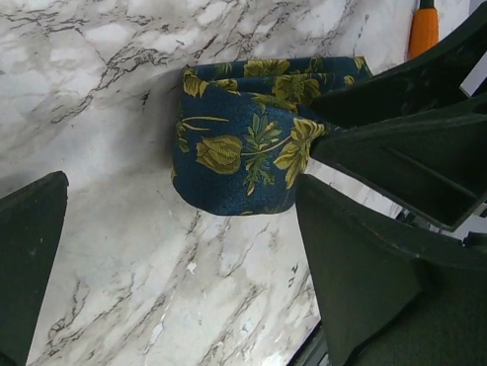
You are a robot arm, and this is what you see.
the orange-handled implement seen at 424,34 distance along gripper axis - 27.1cm
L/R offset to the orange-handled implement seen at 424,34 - Right 25.5cm
